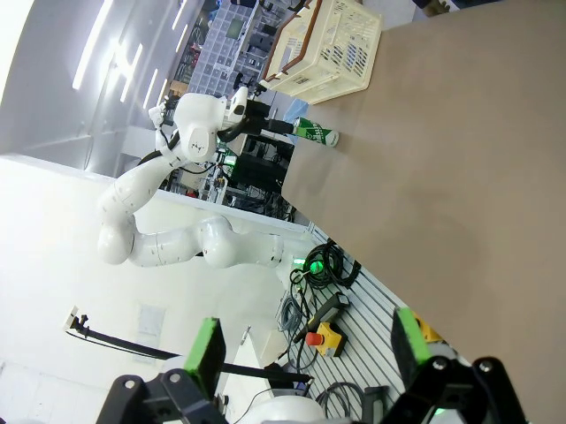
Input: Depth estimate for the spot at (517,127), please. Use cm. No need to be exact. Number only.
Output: 36
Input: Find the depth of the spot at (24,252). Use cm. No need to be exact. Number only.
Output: 116
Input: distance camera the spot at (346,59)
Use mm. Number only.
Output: 784
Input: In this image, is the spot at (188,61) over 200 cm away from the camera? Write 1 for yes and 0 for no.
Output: 1
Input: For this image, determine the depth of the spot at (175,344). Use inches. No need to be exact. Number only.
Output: 56
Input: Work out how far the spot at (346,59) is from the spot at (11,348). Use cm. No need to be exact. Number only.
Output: 206
